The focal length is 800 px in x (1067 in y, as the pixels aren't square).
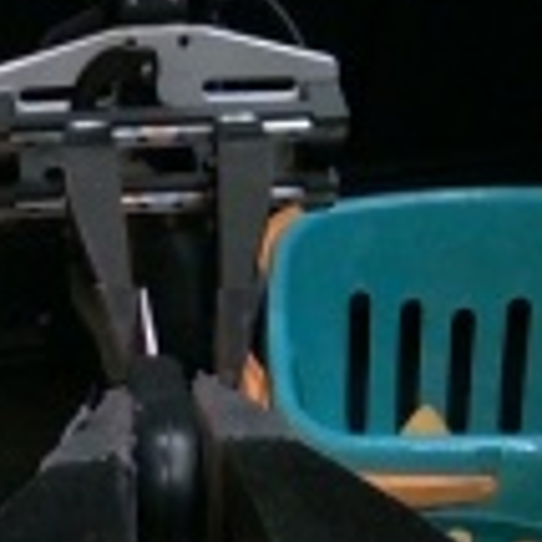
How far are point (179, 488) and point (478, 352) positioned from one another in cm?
48.5

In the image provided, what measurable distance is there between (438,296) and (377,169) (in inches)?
11.44

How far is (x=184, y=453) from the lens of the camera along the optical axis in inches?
4.75

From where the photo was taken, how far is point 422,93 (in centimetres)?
81.9

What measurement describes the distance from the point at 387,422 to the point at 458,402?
2.05 inches

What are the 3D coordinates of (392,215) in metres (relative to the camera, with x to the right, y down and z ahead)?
(0.078, -0.027, 0.549)

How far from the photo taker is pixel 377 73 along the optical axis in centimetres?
79.6

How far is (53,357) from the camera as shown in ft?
2.061

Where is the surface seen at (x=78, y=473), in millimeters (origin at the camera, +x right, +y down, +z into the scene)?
(-26, 20, 104)

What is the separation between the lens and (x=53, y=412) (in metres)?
0.595

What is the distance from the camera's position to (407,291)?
1.848 ft

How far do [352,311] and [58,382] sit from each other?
9.27 inches

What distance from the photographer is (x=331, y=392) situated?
57.3cm

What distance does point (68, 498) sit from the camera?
3.85 inches

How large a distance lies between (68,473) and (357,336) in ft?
1.576

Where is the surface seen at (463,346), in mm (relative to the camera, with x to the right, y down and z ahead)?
(132, 41, 589)

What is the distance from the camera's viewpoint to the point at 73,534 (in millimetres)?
91
